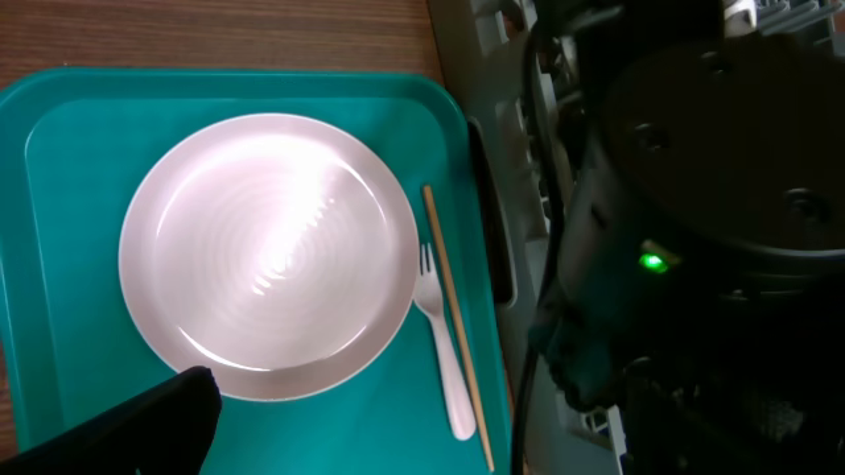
The wooden stick near [427, 189] sits 254 millimetres from the gripper's fingertips.
The depth of the white fork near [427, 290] is 331 millimetres.
With the gripper as reference, the white plate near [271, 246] sits to the left.
Projected onto the approach axis, the distance from the fingertips to the white plate comes to 187 millimetres.
